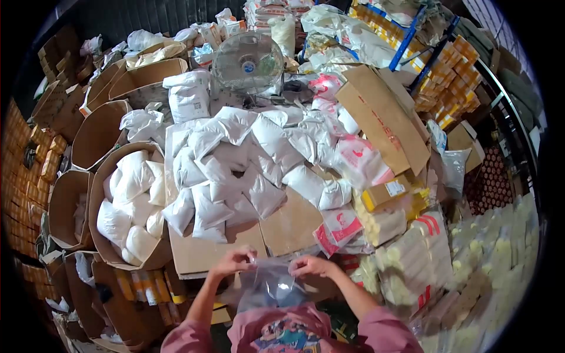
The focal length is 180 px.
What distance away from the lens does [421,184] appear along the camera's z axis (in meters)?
1.037

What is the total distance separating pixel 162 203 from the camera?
0.941 meters

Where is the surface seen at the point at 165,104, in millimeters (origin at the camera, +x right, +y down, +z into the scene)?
(-1042, -663, 1397)

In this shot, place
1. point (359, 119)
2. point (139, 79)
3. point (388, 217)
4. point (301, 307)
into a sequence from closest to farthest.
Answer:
point (301, 307), point (388, 217), point (359, 119), point (139, 79)

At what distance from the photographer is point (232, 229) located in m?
0.796

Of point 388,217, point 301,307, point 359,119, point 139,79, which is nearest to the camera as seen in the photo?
point 301,307

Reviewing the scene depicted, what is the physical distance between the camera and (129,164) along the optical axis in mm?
911

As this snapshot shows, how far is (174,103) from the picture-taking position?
0.967m

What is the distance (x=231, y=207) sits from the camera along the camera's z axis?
2.604 ft

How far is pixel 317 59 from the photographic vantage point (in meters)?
1.771

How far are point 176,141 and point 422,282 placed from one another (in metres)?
1.651

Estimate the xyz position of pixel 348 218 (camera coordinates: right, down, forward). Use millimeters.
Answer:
(400, 241, 914)

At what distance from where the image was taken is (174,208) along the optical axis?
0.762 m

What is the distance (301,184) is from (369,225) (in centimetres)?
43.7

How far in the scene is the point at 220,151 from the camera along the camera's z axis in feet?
2.707

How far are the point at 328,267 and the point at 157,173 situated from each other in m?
1.043

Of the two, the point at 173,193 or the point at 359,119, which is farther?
the point at 359,119

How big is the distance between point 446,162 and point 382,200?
1.348m

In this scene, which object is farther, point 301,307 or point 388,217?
point 388,217

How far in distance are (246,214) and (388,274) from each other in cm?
89.4

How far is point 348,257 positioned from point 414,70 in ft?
5.840

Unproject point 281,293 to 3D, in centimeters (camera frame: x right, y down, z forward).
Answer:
(2.7, 53.1, 68.1)

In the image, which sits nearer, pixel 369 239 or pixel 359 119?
pixel 369 239
